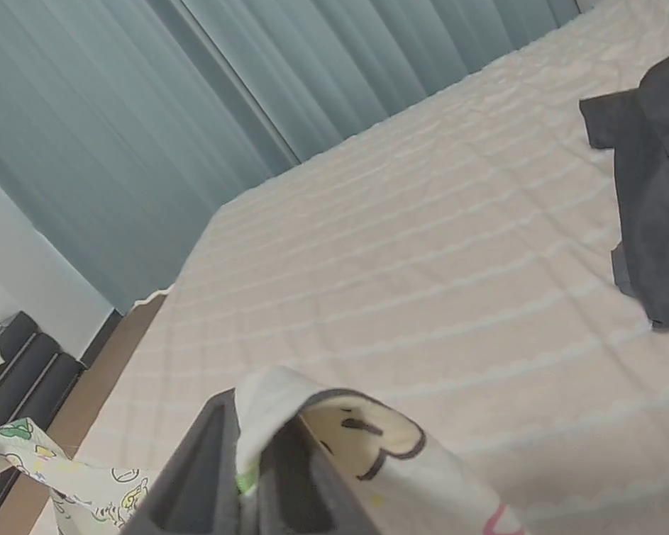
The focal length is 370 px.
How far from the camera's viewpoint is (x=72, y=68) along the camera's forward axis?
1.202 metres

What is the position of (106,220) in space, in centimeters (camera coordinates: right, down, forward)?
(-125.7, -23.0, 176.4)

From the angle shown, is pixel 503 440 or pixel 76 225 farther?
pixel 76 225

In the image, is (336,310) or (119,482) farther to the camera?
(336,310)

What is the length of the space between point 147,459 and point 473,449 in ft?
1.693

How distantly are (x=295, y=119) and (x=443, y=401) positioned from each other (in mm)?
1254

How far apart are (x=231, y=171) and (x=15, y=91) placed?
1.248m

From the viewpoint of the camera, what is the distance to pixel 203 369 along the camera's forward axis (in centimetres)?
68.3

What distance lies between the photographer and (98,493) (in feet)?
0.741

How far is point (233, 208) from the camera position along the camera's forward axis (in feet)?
4.306

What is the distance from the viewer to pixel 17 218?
1.683m

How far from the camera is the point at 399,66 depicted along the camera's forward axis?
1263 millimetres

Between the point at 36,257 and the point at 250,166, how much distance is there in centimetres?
151.9

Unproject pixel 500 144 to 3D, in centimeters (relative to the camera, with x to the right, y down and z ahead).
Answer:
(34.3, -23.1, 70.8)

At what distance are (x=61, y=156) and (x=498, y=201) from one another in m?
1.961

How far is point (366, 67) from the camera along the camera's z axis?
1266 millimetres

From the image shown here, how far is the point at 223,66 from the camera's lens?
1245mm

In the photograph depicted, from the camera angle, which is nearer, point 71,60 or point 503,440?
point 503,440

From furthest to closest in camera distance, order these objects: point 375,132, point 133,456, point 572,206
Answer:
1. point 375,132
2. point 133,456
3. point 572,206

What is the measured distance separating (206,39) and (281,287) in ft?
3.484

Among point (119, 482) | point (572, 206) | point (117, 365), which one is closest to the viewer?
point (119, 482)

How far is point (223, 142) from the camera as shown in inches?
57.33

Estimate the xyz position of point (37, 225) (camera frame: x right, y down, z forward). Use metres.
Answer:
(-1.830, -0.200, 1.789)
